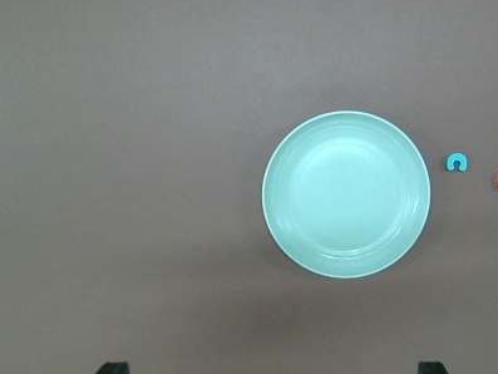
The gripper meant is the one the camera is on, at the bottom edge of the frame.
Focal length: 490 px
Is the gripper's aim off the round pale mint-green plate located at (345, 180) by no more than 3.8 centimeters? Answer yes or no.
No.
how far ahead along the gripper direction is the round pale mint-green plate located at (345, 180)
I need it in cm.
43.0 centimeters.
